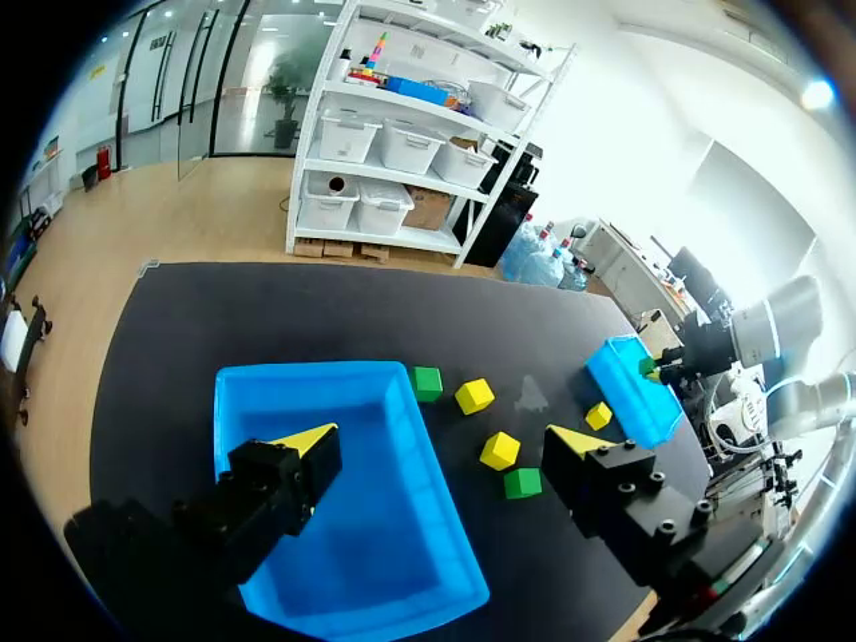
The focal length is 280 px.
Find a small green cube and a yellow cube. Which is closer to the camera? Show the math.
Small green cube: pixel (425, 380), depth ≈ 31.0 cm
Yellow cube: pixel (500, 451), depth ≈ 27.9 cm
Comparison: 27.9 < 31.0
Closer to the camera: yellow cube
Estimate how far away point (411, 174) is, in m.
1.28
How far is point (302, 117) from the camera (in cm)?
192.3
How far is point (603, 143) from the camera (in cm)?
201.8
